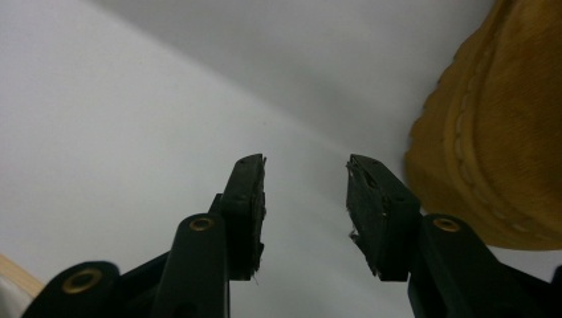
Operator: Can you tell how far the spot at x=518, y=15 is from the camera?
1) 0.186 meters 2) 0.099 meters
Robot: 2)
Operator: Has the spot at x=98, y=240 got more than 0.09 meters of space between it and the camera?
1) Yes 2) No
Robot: 1)
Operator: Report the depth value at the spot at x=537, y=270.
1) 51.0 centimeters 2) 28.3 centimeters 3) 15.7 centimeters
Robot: 3)
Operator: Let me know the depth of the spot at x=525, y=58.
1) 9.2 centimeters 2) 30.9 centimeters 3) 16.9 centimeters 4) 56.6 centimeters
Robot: 1)
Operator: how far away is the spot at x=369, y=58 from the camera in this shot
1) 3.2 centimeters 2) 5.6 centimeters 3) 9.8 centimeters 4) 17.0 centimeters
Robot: 4)
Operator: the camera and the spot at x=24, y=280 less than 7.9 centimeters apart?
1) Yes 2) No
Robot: 2)
